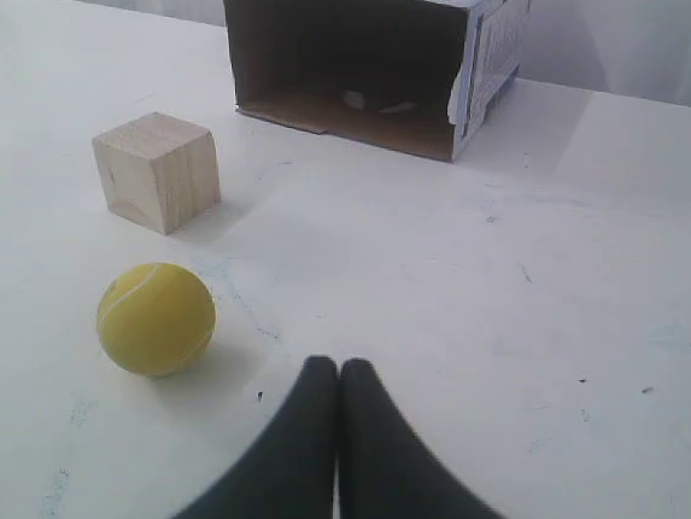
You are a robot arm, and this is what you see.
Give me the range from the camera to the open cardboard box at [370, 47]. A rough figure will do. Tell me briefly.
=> About 72 centimetres from the camera.
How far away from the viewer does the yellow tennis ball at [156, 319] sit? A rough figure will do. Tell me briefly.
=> About 30 centimetres.
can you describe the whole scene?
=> a white surface with bluish scuffs and small dark specks fills most of the view. a yellow tennis ball and a light wooden cube are on the left, and an open box with a dark brown inside stands at the back. two dark, blurry gripper fingers poke up from the bottom.
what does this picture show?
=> a yellow tennis ball, a pale wooden cube and an open box sit on a scuffed white surface, with dark gripper fingers at the bottom edge.
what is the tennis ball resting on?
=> the scuffed white surface
